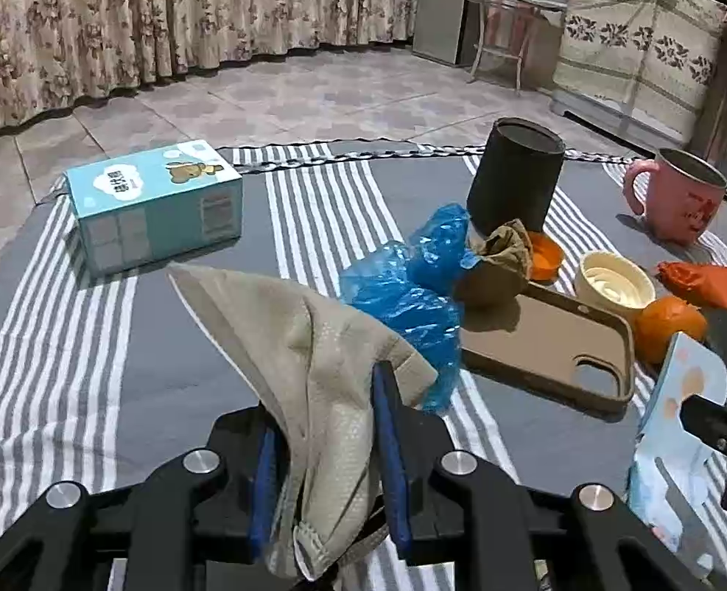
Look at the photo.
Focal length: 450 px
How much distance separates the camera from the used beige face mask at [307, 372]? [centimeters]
11

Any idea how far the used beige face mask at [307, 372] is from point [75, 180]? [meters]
0.23

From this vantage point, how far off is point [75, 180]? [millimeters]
240

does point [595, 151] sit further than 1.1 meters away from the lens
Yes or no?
Yes.

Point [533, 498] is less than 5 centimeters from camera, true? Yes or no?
No.

